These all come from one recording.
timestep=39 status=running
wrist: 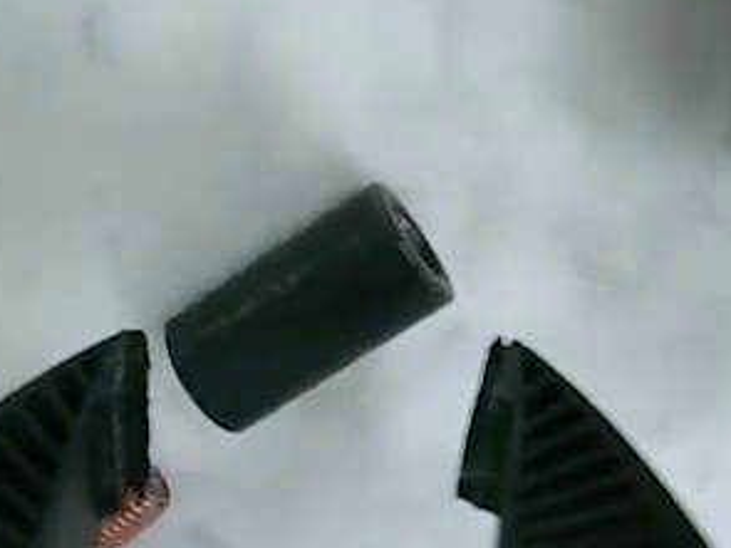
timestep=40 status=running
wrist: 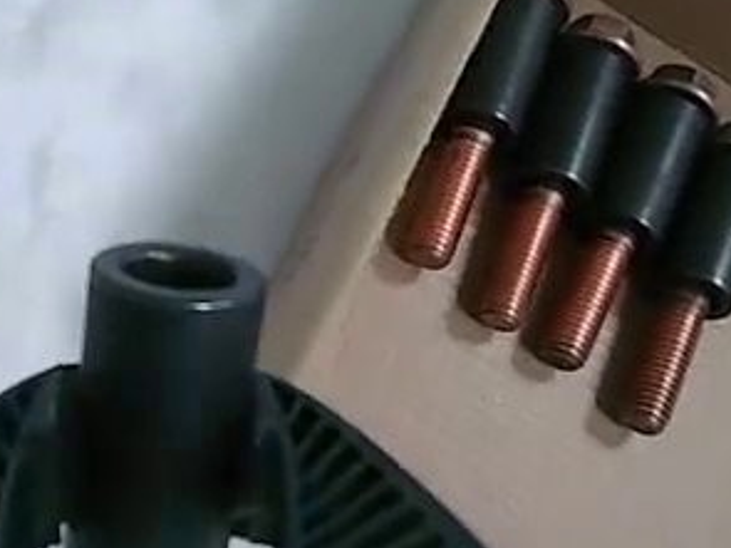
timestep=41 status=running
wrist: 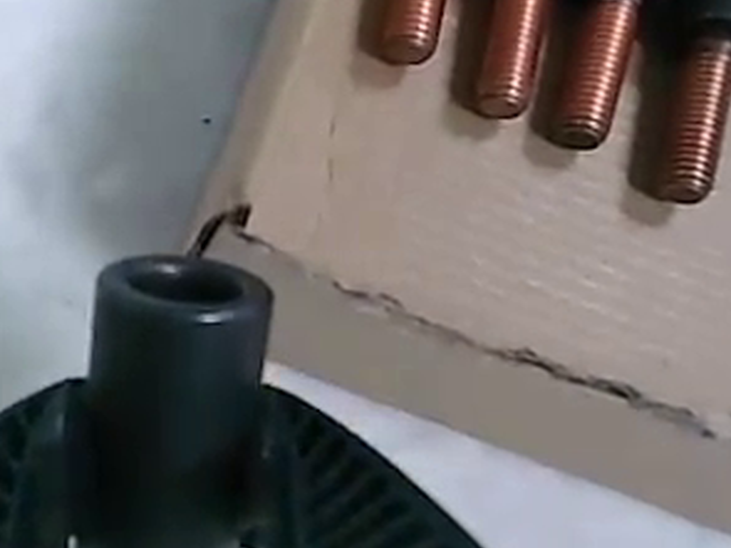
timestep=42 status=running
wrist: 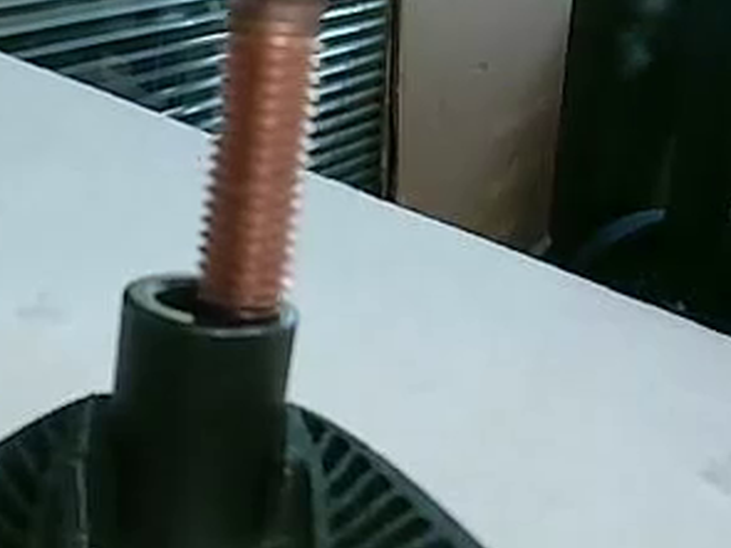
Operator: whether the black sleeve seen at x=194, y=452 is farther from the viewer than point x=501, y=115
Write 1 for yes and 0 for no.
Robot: 0
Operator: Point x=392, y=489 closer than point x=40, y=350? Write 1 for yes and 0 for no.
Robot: 1
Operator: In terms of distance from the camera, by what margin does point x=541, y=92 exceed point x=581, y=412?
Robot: 113.8 cm
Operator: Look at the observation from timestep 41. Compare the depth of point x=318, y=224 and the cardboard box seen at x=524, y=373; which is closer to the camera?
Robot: The cardboard box seen at x=524, y=373
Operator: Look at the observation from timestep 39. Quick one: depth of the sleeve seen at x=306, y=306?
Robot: 13.5 cm
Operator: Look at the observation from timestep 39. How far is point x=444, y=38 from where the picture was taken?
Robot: 13.6 cm
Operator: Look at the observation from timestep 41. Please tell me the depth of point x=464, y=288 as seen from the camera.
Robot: 19.6 cm
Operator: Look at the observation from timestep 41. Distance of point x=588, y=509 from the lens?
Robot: 19.0 cm
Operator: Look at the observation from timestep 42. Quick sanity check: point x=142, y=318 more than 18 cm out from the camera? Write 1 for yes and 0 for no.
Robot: 0
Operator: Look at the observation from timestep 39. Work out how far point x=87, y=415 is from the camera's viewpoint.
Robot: 11.8 cm
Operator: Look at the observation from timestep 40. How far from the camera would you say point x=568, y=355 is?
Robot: 22.9 cm
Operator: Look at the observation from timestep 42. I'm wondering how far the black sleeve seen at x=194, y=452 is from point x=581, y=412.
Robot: 30.9 cm
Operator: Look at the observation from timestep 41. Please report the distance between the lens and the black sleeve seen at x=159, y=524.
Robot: 12.1 cm
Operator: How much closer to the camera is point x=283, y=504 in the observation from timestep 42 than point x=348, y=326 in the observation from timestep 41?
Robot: 2.7 cm
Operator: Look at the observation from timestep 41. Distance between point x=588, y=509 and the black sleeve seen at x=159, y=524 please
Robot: 9.1 cm
